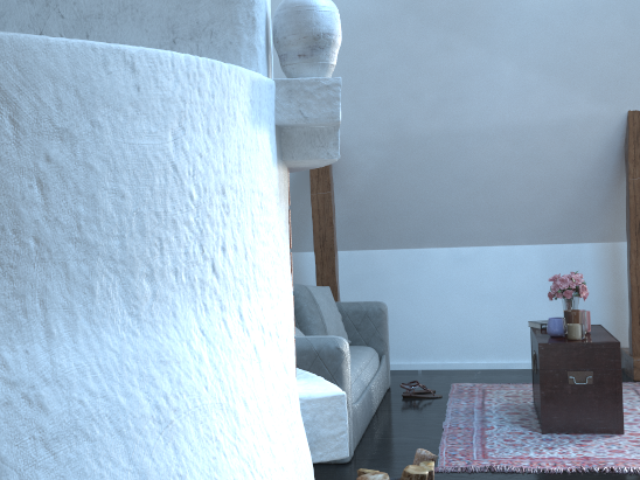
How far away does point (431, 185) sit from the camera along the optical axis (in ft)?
25.4

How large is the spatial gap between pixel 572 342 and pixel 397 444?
1088mm

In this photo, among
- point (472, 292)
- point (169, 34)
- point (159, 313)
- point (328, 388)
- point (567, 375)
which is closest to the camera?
point (159, 313)

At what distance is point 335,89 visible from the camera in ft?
9.61

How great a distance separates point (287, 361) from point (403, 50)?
14.7 feet

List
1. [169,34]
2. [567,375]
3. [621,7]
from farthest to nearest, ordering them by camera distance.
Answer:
[621,7] → [567,375] → [169,34]

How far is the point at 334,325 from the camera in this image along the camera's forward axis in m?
6.97

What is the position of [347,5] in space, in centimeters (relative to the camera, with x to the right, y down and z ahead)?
(18, -155, 680)

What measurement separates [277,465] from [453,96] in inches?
199

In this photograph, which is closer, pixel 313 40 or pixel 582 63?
pixel 313 40

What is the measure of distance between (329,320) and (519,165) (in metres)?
1.85

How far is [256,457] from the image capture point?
7.87 ft

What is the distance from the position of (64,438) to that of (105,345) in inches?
9.4

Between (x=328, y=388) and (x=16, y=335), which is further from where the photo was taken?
(x=328, y=388)

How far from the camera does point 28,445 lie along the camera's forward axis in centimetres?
193

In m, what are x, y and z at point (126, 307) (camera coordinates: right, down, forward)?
(-0.42, 0.15, 2.23)

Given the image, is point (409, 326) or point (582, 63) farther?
point (409, 326)

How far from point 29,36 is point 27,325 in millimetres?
586

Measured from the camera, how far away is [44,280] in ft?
6.85

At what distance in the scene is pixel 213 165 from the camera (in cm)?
250

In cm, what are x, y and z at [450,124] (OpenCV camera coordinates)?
(92, -82, 737)

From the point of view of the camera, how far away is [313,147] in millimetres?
3050

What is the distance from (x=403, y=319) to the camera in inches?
324
